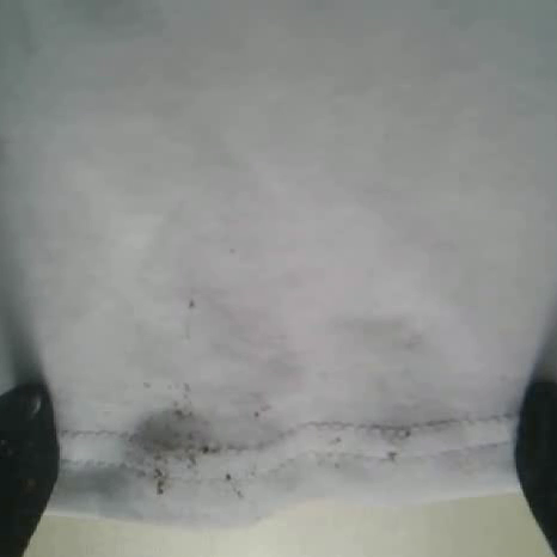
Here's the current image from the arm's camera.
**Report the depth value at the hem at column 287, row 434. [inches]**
4.8 inches

